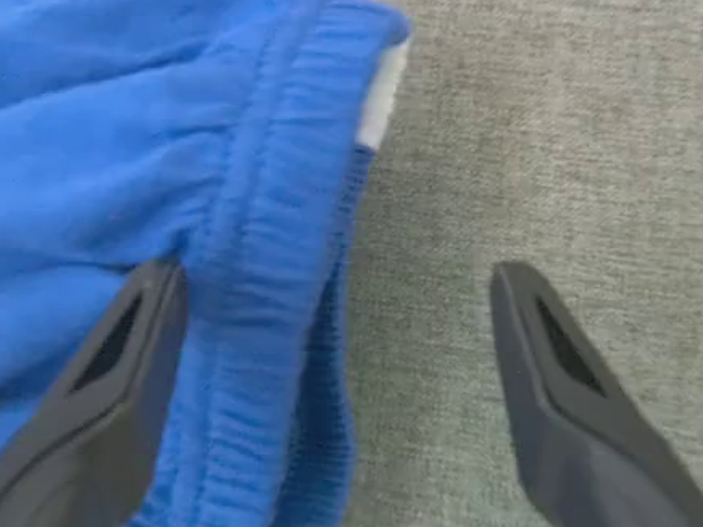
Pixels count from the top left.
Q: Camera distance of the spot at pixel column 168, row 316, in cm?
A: Looking through the camera, the spot at pixel column 168, row 316 is about 9.8 centimetres away.
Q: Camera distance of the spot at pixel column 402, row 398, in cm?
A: Looking through the camera, the spot at pixel column 402, row 398 is about 15.7 centimetres away.
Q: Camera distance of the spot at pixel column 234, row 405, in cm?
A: Looking through the camera, the spot at pixel column 234, row 405 is about 12.2 centimetres away.
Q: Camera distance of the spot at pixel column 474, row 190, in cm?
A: Looking through the camera, the spot at pixel column 474, row 190 is about 15.4 centimetres away.
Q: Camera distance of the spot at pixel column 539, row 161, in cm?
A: Looking through the camera, the spot at pixel column 539, row 161 is about 15.2 centimetres away.
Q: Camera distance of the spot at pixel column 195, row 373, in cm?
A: Looking through the camera, the spot at pixel column 195, row 373 is about 12.1 centimetres away.
